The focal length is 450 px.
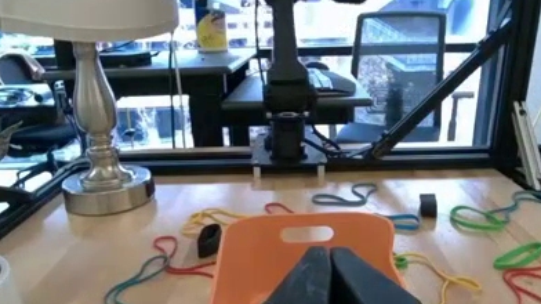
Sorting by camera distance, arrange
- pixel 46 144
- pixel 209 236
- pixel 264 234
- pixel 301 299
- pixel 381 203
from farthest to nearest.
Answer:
1. pixel 46 144
2. pixel 381 203
3. pixel 209 236
4. pixel 264 234
5. pixel 301 299

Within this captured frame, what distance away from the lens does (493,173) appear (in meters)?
0.72

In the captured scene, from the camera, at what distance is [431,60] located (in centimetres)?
198.7

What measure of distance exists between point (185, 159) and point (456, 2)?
247.3 cm

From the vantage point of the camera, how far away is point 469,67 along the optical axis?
70.5 cm

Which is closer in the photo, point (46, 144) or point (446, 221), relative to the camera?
point (446, 221)

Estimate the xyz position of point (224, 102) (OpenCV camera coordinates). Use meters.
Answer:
(-0.116, -0.122, 1.144)

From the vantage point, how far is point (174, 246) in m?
0.51

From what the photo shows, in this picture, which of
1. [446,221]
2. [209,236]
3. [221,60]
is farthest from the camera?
[221,60]

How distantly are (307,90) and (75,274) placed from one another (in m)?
0.42

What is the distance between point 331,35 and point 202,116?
1.57m

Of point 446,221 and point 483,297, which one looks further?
point 446,221

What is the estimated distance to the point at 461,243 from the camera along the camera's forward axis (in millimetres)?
495

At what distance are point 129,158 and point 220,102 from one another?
388 millimetres

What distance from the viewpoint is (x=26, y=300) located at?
1.358 feet

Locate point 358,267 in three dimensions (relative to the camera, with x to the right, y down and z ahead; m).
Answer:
(0.018, 0.024, 0.090)

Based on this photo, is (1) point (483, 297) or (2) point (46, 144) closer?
(1) point (483, 297)

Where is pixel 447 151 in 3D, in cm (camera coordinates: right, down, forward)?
(31.3, -0.1, 78.5)

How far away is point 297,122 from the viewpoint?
734mm

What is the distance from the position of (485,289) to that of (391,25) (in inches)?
68.10

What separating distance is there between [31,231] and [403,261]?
0.46 meters

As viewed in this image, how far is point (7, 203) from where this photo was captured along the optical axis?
2.079 ft

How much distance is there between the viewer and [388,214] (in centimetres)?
57.7
